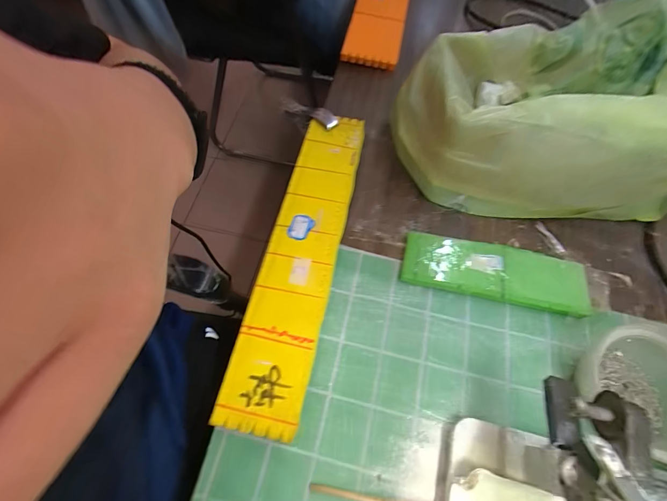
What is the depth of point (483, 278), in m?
0.324
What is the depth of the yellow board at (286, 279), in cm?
33.5
